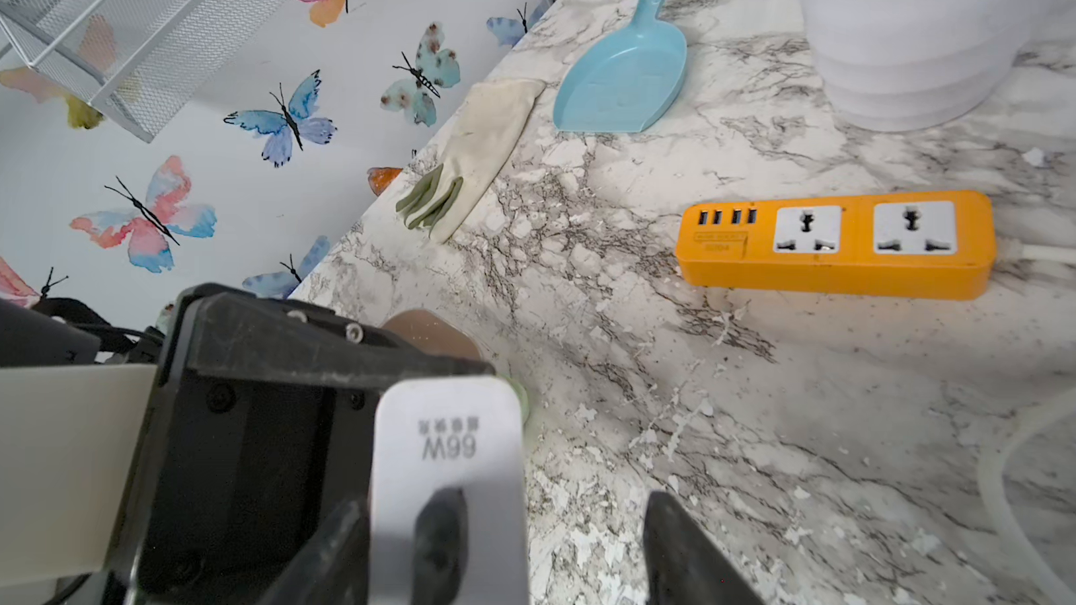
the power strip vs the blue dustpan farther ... the blue dustpan
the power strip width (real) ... 5.5 centimetres
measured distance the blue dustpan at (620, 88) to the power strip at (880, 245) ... 30.9 centimetres
